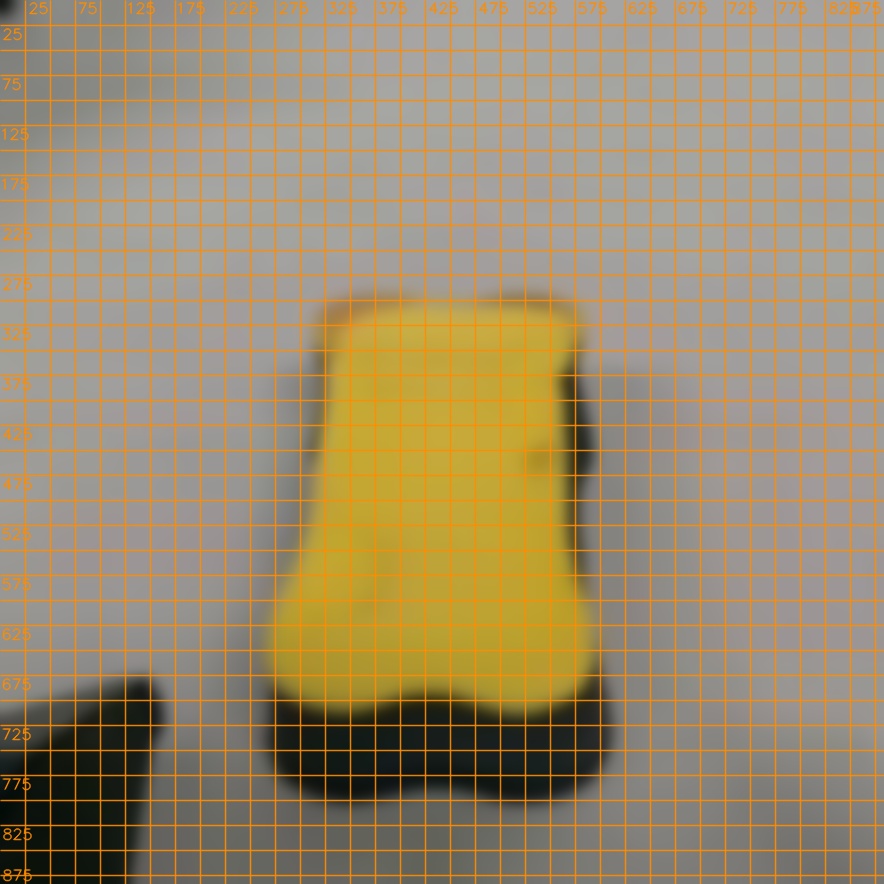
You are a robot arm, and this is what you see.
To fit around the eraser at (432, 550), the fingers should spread 0.03 m.
